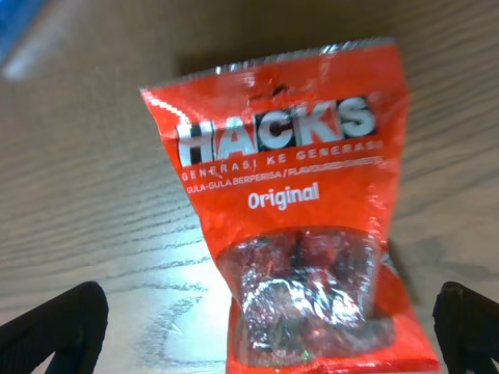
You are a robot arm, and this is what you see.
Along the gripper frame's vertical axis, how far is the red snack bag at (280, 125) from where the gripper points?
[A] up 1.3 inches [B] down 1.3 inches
[A] up 1.3 inches
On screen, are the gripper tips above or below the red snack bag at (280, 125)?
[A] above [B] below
[B] below
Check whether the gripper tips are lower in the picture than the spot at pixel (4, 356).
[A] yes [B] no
[B] no
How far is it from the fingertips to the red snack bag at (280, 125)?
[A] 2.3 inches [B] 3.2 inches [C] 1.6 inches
[B] 3.2 inches
